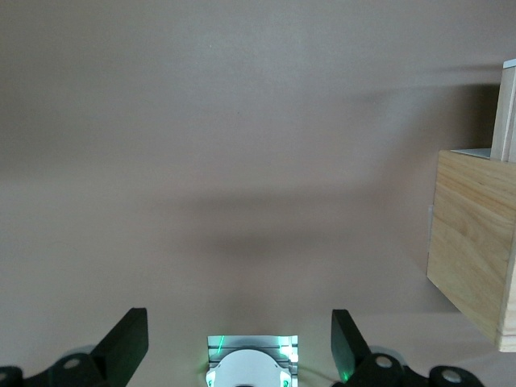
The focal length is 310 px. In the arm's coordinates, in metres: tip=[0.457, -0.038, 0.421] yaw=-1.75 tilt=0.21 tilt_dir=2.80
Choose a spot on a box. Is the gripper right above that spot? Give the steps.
Box: pixel (471, 249)
Going straight down, the gripper lands at: (261, 170)
Offset right in the image ≈ 0.297 m
Offset up in the image ≈ -0.095 m
Image right, in the arm's axes = (cos(yaw), sin(yaw)) = (cos(-1.75), sin(-1.75)) = (-0.178, -0.984)
Image up, in the arm's axes = (-sin(yaw), cos(yaw)) = (0.984, -0.178)
Move = offset right · image right + offset up · image up = 0.297 · (-0.178, -0.984) + (-0.095) · (0.984, -0.178) = (-0.146, -0.275) m
New position = tip + move = (0.457, -0.038) + (-0.146, -0.275) = (0.311, -0.313) m
Distance to move = √((-0.146)² + (-0.275)²) = 0.311 m
Lined up (within 0.02 m)? 0.311 ≥ 0.02, so no
